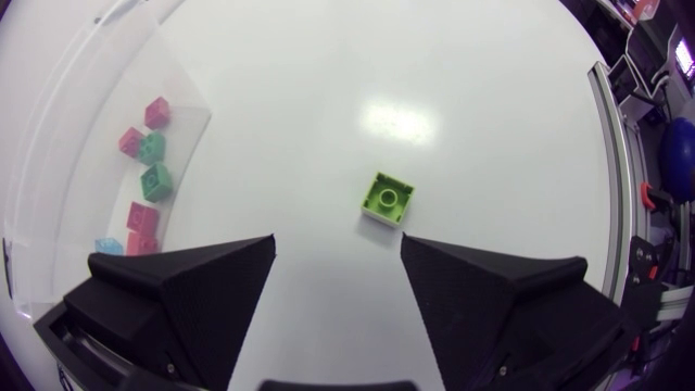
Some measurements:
- Hey, which is nearer the camera, the spot at pixel column 285, row 139 or the spot at pixel column 177, row 24?
[A] the spot at pixel column 285, row 139
[B] the spot at pixel column 177, row 24
- A
- So how far is the spot at pixel column 279, row 67 from the spot at pixel column 326, row 140?
[A] 5 inches
[B] 3 inches
- A
- Pick the nearer of the spot at pixel column 326, row 140 and the spot at pixel column 279, row 67.
[A] the spot at pixel column 279, row 67
[B] the spot at pixel column 326, row 140
- B
- Less than 16 inches between the lens and the spot at pixel column 514, row 163?
[A] Yes
[B] No
- A
